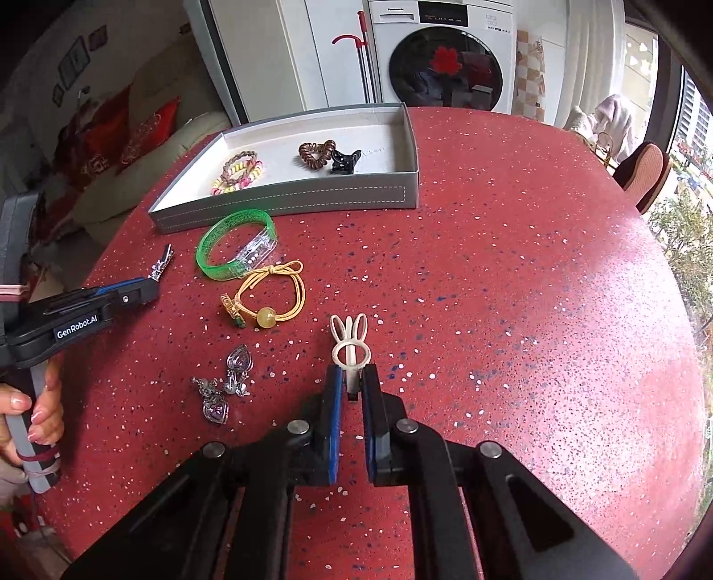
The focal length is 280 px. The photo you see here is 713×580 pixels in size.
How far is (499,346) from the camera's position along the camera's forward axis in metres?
0.146

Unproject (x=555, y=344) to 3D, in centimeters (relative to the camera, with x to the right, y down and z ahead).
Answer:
(13.2, 2.5, 13.8)

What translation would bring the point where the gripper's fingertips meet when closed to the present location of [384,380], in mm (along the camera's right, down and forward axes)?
(19, 6, 18)

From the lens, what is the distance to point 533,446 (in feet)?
0.361

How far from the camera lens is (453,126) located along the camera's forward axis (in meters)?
0.313

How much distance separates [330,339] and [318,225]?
0.353ft

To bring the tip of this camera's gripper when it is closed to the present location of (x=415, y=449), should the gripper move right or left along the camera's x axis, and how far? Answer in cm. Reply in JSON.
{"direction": "right", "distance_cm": 1.7}

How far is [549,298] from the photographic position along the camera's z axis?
155mm

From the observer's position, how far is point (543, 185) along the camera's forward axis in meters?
0.222

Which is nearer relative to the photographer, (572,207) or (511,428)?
(511,428)

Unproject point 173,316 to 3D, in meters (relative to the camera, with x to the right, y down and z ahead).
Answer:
(-0.148, 0.010, 0.197)

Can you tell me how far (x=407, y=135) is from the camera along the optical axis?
0.280m

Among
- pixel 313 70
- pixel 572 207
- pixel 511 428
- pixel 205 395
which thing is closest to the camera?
pixel 511 428

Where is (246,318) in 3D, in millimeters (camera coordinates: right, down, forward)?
(-73, 10, 184)

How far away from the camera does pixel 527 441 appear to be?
113 mm

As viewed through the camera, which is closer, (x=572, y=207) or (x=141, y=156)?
(x=572, y=207)

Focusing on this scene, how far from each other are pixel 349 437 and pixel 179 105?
166.3 cm

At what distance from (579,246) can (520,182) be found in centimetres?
9.7

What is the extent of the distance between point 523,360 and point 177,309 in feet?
0.852

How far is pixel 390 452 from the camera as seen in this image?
67 mm

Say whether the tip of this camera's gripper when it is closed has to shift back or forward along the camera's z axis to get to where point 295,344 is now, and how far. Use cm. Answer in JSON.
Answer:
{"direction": "forward", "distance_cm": 3.9}

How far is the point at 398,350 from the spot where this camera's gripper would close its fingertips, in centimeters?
4.0

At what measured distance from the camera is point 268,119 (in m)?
0.338

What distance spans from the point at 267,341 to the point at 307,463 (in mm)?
117

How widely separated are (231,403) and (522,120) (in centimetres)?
56.4

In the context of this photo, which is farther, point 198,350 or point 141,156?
point 141,156

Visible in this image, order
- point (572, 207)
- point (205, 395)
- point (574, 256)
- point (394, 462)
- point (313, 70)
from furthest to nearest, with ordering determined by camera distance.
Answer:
point (313, 70)
point (572, 207)
point (574, 256)
point (205, 395)
point (394, 462)
